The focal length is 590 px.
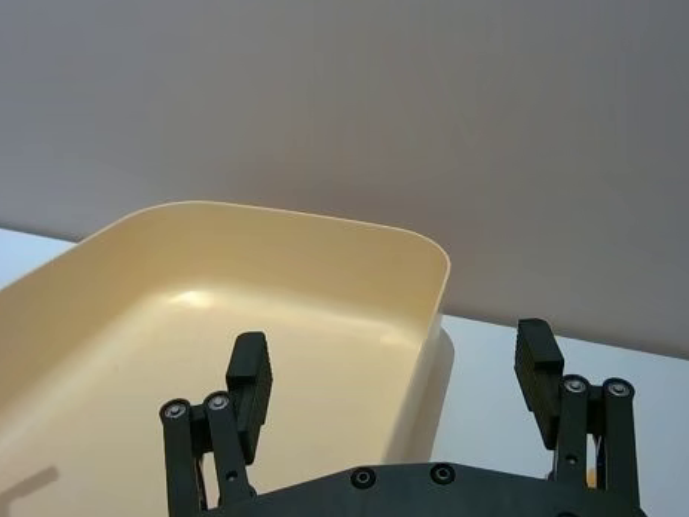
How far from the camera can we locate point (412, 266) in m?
0.417

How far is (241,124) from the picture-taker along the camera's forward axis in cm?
46.0

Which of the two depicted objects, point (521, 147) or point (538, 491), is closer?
point (538, 491)

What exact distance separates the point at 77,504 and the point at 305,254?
210mm

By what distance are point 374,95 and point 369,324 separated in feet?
0.557

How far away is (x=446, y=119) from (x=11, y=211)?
436mm

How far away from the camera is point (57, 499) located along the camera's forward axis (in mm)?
331

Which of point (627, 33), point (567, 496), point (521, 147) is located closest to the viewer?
point (567, 496)

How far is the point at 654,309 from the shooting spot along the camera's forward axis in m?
0.418

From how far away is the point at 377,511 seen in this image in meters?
0.111

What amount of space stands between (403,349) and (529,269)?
11.3 centimetres

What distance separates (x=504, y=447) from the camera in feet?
1.151

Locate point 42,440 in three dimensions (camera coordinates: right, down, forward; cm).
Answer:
(-17.9, 10.7, 36.4)

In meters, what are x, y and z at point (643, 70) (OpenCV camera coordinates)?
(0.191, -0.120, 0.352)

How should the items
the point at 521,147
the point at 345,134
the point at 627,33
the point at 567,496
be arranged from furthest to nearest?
the point at 345,134
the point at 521,147
the point at 627,33
the point at 567,496

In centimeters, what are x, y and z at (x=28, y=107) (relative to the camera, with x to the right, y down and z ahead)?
(-27.6, -13.3, 52.0)

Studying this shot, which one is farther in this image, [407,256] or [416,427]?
[407,256]

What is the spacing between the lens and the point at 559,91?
14.70 inches

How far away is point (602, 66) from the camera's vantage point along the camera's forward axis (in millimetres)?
359

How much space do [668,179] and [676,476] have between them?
0.187 m

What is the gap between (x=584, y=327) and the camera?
1.452 feet

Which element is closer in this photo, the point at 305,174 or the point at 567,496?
the point at 567,496

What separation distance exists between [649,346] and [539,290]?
3.67 inches
